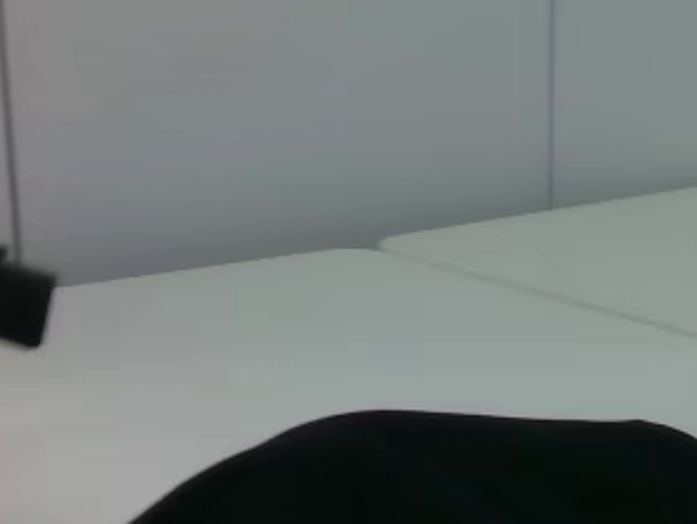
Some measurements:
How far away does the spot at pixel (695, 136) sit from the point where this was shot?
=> 109.0 centimetres
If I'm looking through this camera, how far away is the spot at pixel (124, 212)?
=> 85.9 centimetres
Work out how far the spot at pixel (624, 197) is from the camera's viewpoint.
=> 107.0 centimetres
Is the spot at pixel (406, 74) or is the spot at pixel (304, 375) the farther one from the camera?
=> the spot at pixel (406, 74)
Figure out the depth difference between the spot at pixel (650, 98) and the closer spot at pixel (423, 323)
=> 34.7 centimetres
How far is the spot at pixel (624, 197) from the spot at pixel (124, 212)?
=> 39.9 centimetres
